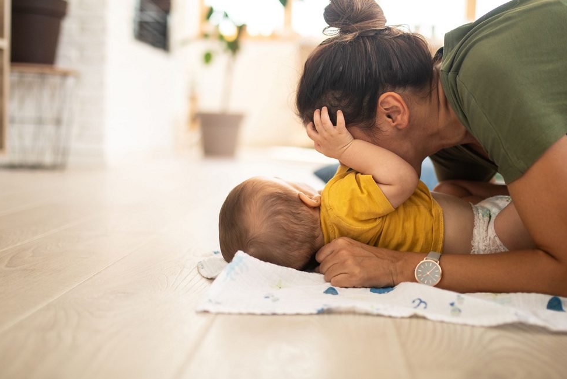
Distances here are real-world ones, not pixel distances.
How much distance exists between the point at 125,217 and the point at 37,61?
191cm

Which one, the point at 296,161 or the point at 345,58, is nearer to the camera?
the point at 345,58

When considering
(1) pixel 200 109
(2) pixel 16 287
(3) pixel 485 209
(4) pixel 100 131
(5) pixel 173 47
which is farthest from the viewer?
(1) pixel 200 109

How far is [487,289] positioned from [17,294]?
0.79 m

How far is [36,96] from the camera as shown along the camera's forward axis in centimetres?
367

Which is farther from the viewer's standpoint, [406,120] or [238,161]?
[238,161]

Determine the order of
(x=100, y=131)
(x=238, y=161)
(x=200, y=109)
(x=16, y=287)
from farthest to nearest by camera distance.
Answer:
(x=200, y=109), (x=238, y=161), (x=100, y=131), (x=16, y=287)

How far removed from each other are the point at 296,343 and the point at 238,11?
14.7ft

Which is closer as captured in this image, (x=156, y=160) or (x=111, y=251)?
(x=111, y=251)

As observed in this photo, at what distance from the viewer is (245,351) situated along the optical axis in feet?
2.50

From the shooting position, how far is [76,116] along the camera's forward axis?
12.4 feet

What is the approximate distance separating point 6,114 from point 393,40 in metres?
2.10

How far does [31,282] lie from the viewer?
1.07 m

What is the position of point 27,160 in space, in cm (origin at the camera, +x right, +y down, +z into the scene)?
(-162, -18, 372)

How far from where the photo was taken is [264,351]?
2.51 ft

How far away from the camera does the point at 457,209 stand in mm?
1213

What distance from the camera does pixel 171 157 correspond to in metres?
5.07

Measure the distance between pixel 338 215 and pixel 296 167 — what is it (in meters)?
3.16

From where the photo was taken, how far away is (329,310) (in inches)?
36.3

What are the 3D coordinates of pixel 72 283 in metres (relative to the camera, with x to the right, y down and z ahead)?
(-0.38, 0.17, 1.07)

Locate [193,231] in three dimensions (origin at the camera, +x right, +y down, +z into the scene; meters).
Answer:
(-0.25, 0.12, 1.65)

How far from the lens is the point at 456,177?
152 cm

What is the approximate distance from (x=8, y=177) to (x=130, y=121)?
58.0 inches
